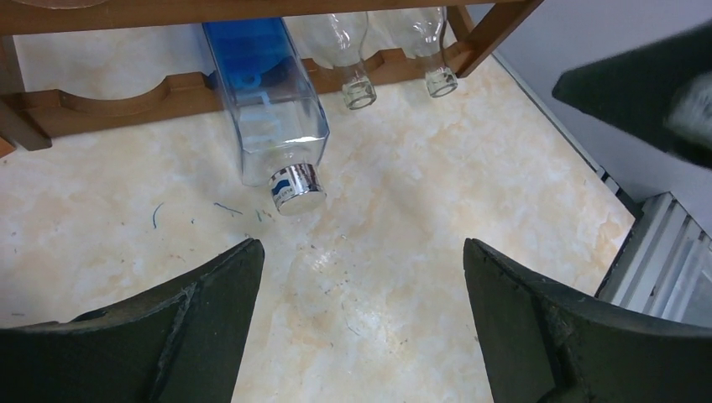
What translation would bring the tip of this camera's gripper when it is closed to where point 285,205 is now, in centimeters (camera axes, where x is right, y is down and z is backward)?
(-4.9, -1.7, -8.1)

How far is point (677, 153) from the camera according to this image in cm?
17.4

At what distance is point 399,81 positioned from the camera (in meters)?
0.397

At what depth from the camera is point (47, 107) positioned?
0.811ft

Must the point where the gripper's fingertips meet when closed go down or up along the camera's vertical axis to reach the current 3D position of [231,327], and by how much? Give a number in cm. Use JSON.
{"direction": "down", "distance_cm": 2.1}

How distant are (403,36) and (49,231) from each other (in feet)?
1.161

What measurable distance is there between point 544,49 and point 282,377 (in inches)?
20.20

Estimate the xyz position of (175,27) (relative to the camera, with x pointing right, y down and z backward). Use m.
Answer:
(-0.173, -0.162, -0.335)

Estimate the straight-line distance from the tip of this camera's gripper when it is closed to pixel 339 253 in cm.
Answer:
18.1

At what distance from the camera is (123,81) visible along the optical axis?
1.007ft

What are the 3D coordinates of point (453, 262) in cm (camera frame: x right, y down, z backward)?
(9.2, 6.1, -36.3)

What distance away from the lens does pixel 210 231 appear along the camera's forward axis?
0.975 feet

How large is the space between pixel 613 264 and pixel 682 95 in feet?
1.125

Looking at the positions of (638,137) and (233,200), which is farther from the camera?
(233,200)

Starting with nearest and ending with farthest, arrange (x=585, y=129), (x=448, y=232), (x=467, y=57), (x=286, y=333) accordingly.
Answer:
1. (x=286, y=333)
2. (x=448, y=232)
3. (x=467, y=57)
4. (x=585, y=129)

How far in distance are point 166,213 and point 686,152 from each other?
0.335m

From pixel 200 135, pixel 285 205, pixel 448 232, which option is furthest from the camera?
pixel 448 232

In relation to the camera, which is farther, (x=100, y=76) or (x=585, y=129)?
(x=585, y=129)

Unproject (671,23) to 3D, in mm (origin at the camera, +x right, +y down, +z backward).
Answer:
(337, -194, -391)

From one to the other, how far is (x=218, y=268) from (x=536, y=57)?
1.772 ft

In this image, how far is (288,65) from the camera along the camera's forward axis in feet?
0.840

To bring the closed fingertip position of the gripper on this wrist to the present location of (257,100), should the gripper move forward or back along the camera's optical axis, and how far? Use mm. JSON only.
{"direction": "forward", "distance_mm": 88}

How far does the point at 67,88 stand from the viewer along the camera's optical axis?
0.291m

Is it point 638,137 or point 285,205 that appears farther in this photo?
point 285,205

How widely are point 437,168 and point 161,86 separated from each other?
0.870 ft

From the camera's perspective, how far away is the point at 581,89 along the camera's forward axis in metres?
0.168

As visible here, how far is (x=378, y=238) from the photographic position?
1.127 ft
